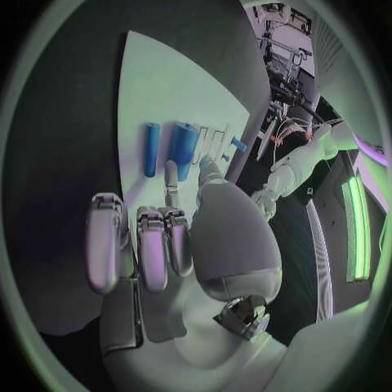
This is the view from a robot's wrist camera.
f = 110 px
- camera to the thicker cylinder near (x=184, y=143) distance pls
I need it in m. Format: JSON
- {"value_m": 0.122}
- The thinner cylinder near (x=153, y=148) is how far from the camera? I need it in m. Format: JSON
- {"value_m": 0.106}
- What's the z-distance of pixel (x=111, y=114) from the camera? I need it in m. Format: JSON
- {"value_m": 0.073}
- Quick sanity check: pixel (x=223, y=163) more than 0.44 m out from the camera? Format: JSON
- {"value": false}
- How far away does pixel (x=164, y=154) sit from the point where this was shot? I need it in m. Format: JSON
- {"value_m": 0.146}
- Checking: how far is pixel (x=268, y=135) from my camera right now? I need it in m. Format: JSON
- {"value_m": 1.245}
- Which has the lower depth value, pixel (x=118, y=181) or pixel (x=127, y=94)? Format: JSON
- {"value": "pixel (x=127, y=94)"}
